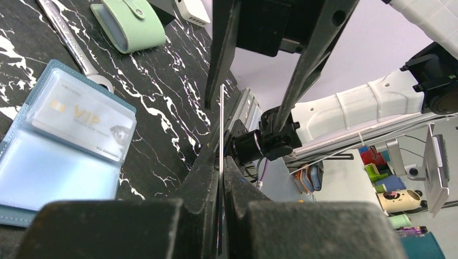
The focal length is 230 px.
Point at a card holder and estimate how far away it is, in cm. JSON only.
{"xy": [54, 169], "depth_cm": 20.1}
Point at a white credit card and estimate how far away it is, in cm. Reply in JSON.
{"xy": [83, 120], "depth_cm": 23.0}
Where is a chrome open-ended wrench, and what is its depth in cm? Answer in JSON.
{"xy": [89, 71], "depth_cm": 27.5}
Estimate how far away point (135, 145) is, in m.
0.30
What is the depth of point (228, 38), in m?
0.16
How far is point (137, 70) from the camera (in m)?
0.35
